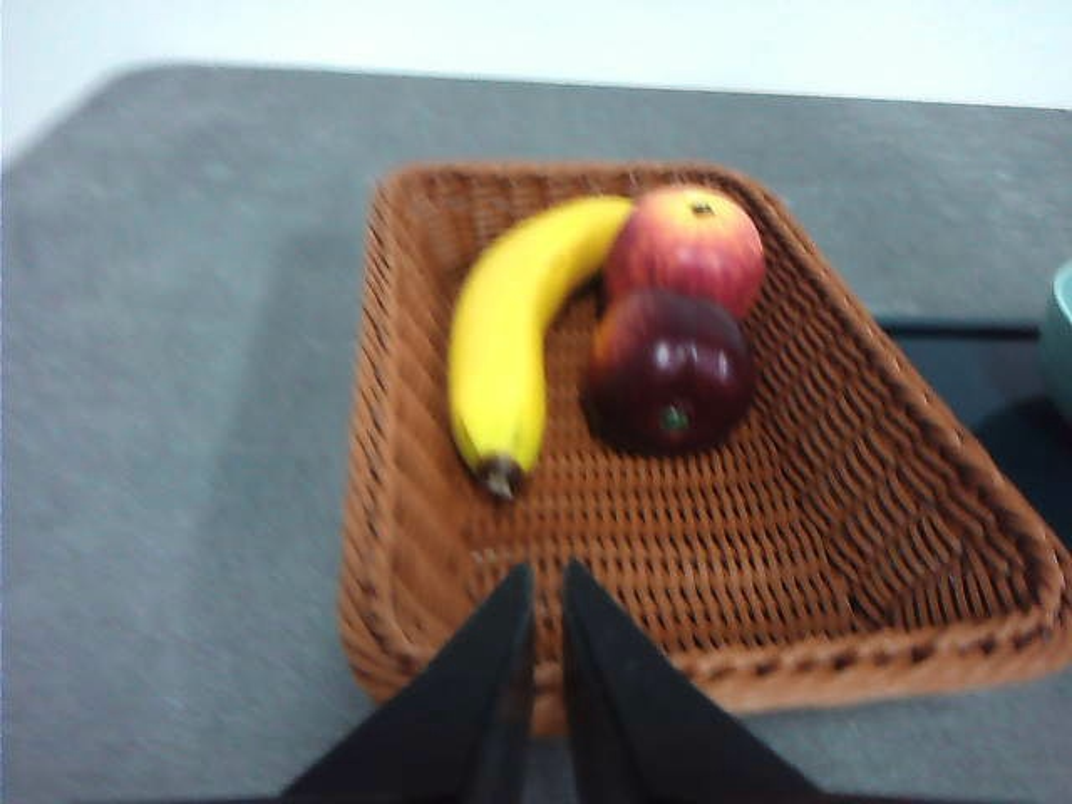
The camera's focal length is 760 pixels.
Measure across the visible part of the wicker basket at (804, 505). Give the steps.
Real size ≈ 19.7 cm
Edge pixels: (350, 448), (984, 448)
Apparent size = 984 − 350 = 634 px
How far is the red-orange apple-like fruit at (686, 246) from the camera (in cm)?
31.8
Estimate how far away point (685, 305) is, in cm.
28.2
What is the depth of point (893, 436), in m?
0.26
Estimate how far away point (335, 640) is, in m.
0.24
